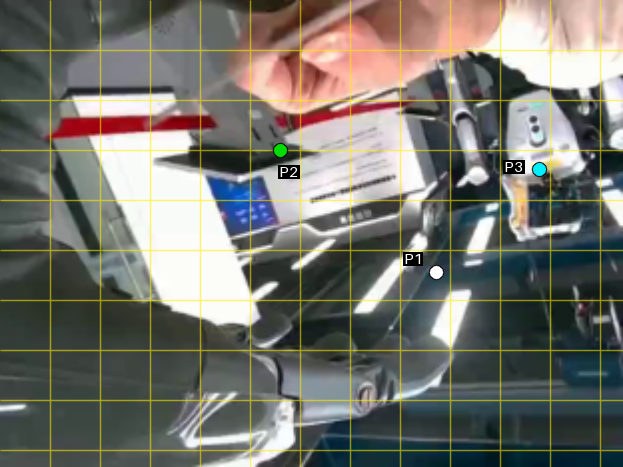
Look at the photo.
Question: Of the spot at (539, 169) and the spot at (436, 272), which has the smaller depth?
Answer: spot at (539, 169)

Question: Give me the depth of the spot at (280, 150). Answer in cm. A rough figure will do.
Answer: 140

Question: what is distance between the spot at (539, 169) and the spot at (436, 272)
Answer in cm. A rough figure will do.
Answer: 269

